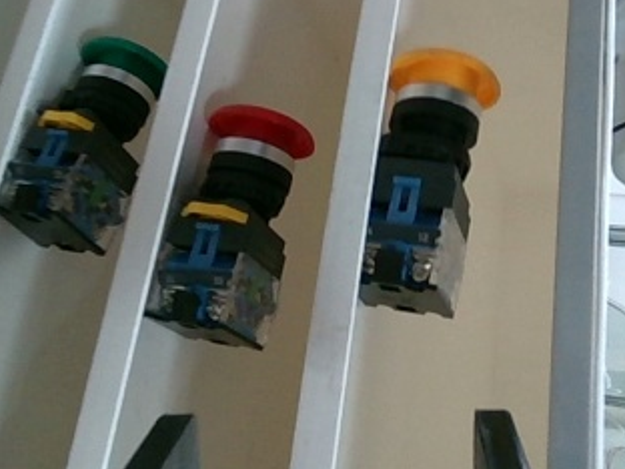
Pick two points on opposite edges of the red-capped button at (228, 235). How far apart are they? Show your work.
Actual size ≈ 7.8 cm
Edge pixels: (203, 340), (261, 106)
Size in the image = √((261 − 203)² + (340 − 106)²) = 241 px
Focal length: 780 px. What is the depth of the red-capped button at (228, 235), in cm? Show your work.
Distance from the camera = focal length × actual size / size in the image = 780 × 7.8 / 241 = 25.2 cm
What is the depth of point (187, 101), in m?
0.254
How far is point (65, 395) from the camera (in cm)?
27.4
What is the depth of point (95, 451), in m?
0.214
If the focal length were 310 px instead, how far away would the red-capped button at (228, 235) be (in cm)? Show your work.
Distance from the camera = focal length × actual size / size in the image = 310 × 7.8 / 241 = 10.0 cm
